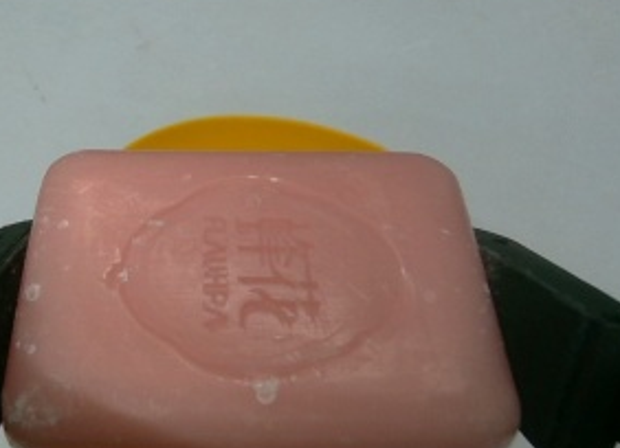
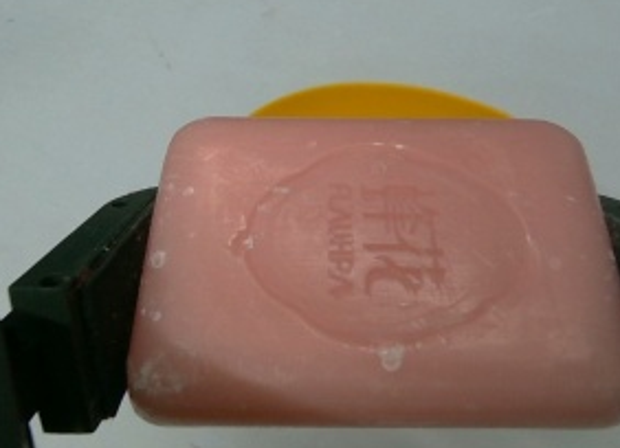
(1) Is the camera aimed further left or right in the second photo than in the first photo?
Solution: Left
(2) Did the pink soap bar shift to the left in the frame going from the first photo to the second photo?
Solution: No
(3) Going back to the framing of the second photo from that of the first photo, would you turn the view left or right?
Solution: Left
